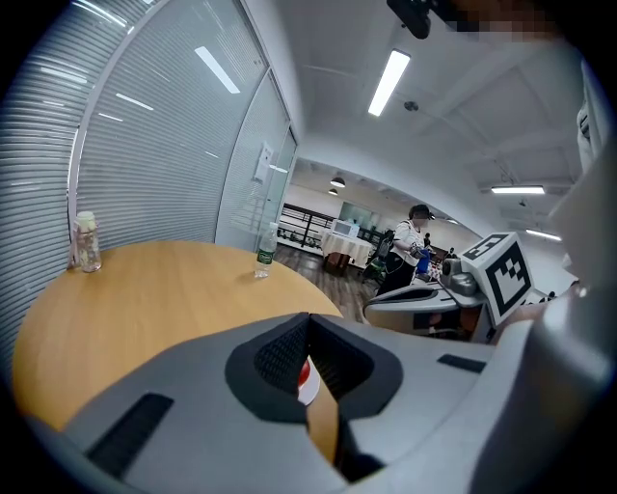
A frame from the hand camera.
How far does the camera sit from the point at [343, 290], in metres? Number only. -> 2.238
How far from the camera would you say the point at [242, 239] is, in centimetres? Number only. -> 188.0
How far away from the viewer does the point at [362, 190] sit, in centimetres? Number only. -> 397.4
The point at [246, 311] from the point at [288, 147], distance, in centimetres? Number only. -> 289.7
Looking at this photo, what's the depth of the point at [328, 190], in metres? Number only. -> 4.083
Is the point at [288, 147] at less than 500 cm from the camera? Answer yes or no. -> Yes
